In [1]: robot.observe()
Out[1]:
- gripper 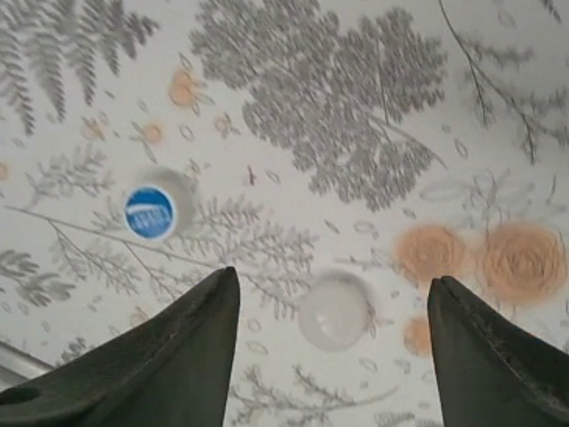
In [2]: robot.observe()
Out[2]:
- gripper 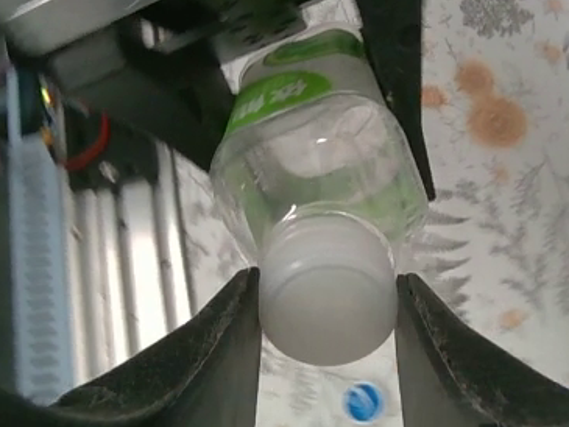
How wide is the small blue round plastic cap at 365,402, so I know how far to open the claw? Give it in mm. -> 27
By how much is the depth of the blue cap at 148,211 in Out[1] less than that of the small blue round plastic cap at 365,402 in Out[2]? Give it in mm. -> 123
